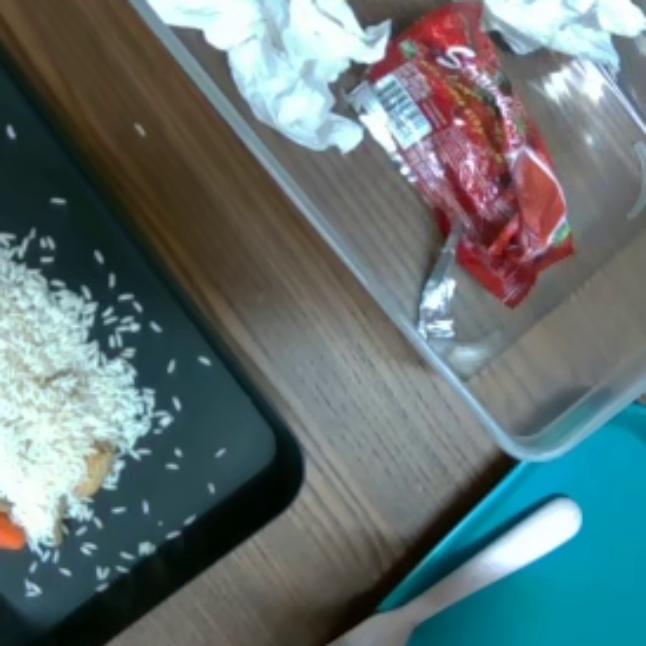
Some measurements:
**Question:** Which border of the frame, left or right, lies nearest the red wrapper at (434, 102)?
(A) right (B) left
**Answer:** A

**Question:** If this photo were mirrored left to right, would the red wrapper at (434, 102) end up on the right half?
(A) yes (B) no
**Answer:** B

